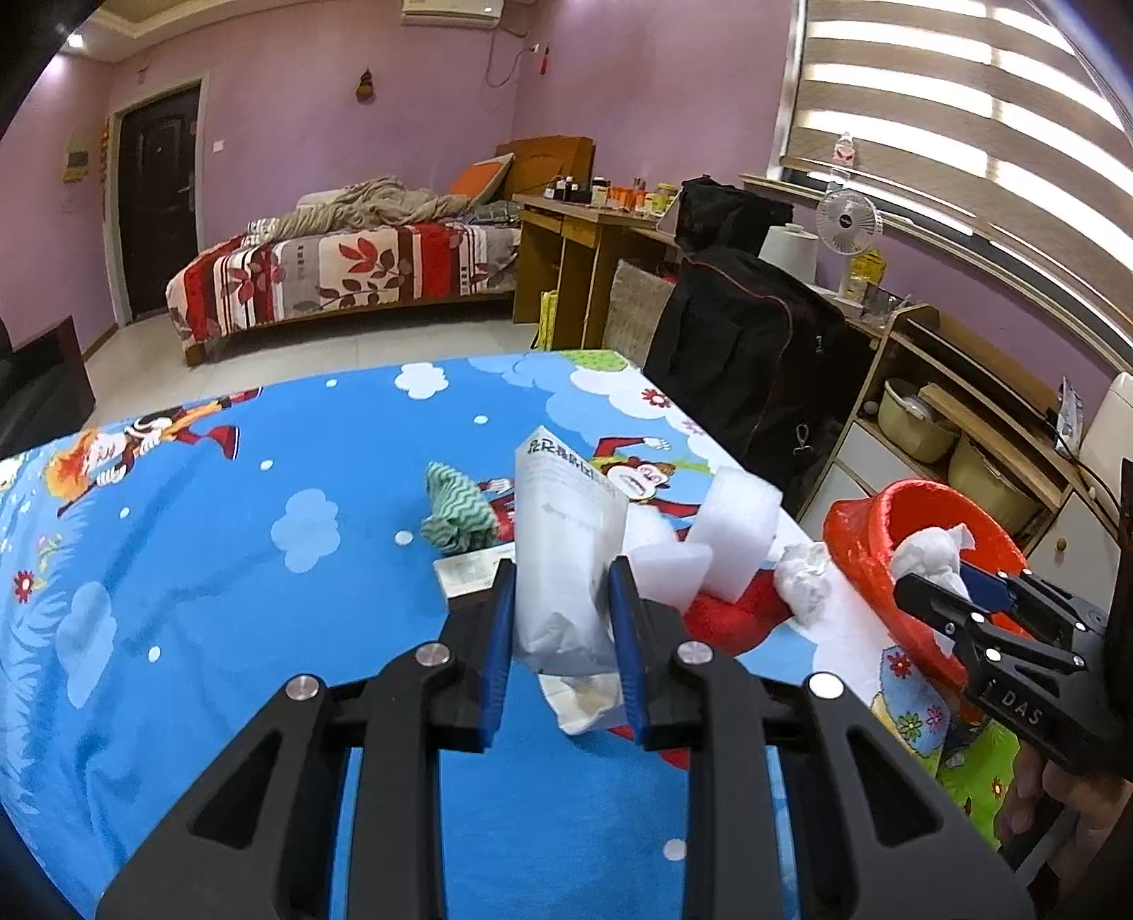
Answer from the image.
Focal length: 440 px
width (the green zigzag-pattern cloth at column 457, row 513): 4.0 centimetres
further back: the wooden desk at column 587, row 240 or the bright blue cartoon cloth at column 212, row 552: The wooden desk
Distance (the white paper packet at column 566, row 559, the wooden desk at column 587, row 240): 156.8 centimetres
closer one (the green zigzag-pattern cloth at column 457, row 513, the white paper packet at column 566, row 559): The white paper packet
